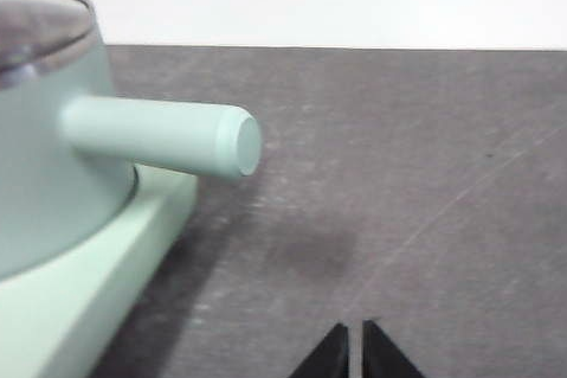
What is the projected distance from the fingertips to the pot at (25, 155) along the approach direction in mm?
Around 113 millimeters
how much do i slide the jaws over and up or down so they're lined up on the pot at (25, 155)
I need it in mm.
Left: 137 millimeters, up: 13 millimeters
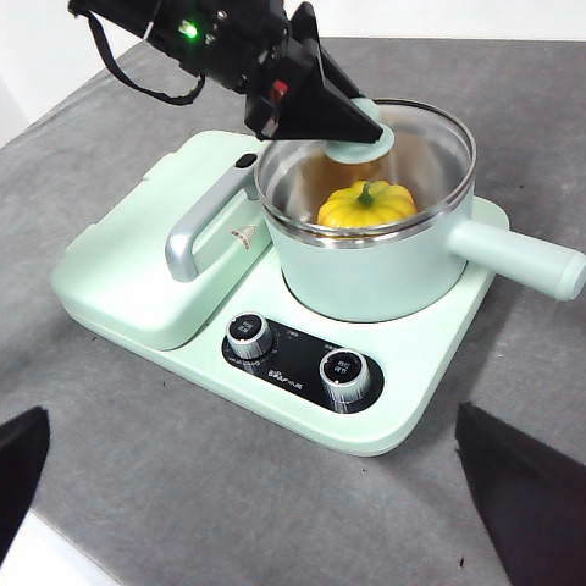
What is the projected distance from the fingertips to the pumpkin at (365, 204) along the approach direction in mm?
Around 325 millimeters
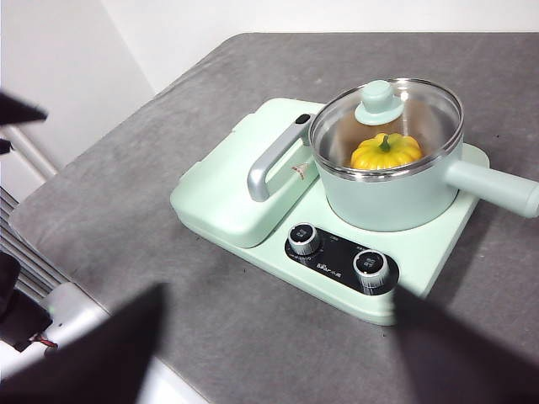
What is the projected distance from the fingertips to the yellow pumpkin at (386, 151) along the approach direction in mm?
Around 315 millimeters
